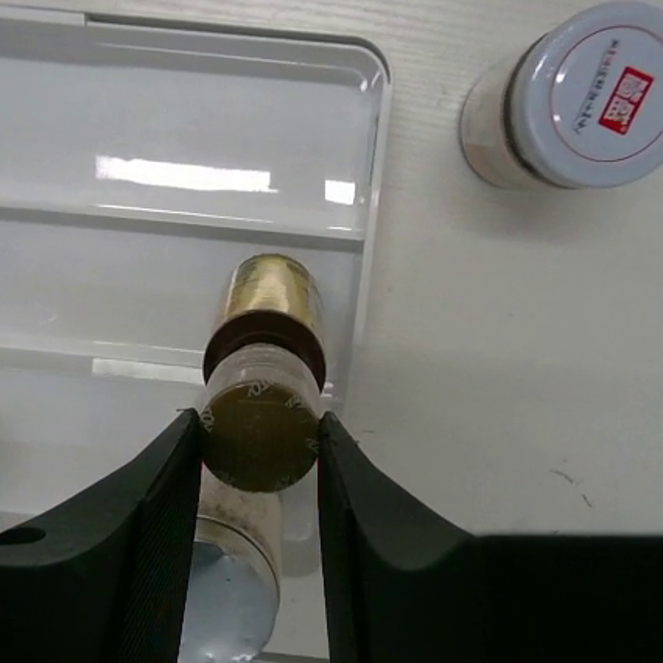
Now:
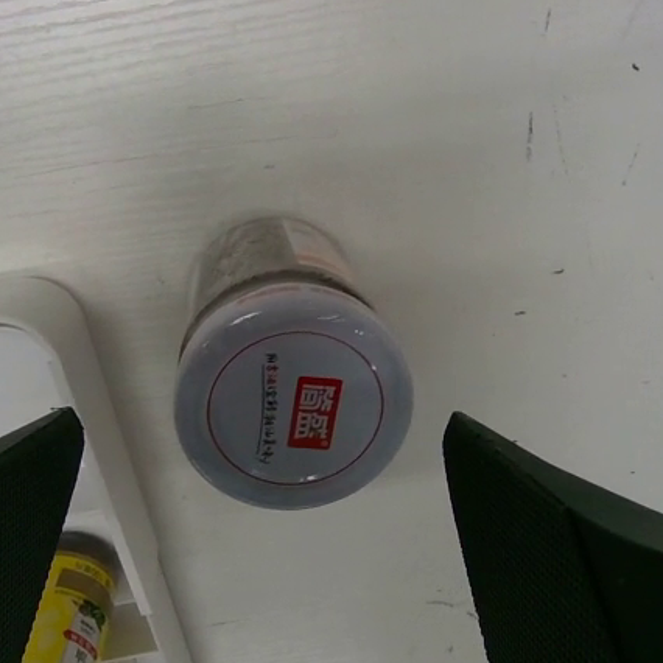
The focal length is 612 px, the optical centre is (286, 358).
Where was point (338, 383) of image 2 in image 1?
[650, 80]
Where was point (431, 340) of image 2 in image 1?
[630, 206]
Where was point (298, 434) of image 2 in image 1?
[607, 115]
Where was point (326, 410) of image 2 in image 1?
[634, 100]
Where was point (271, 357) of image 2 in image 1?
[615, 43]
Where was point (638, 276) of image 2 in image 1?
out of view
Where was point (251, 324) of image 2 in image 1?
[611, 14]
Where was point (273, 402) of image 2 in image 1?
[601, 81]
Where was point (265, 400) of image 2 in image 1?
[596, 78]
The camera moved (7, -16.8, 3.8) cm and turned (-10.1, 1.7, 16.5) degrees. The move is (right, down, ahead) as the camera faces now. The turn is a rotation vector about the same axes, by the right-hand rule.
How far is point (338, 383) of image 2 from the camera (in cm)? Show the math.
In image 1: (650, 80)
Lens distortion: small
With the camera's turn undone = (650, 80) rotated by (10.1, -1.7, -16.5) degrees = (549, -160)
Disparity in y = -160 - 383 = -543 px
Pixels from centre = -160 - 358 = -518 px
Depth = (focal length * move down - pixels from centre * move ahead) / disparity = (612 * (-16.8) - (-518) * 3.8) / (-543) = (-10281.6 - (-1968.4)) / (-543) = -8313.2 / (-543) = 15.3 cm
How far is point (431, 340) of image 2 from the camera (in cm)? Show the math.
In image 1: (630, 206)
Lens distortion: small
With the camera's turn undone = (630, 206) rotated by (10.1, -1.7, -16.5) degrees = (555, -8)
Disparity in y = -8 - 340 = -348 px
Pixels from centre = -8 - 358 = -366 px
Depth = (focal length * move down - pixels from centre * move ahead) / disparity = (612 * (-16.8) - (-366) * 3.8) / (-348) = (-10281.6 - (-1390.8)) / (-348) = -8890.8 / (-348) = 25.5 cm
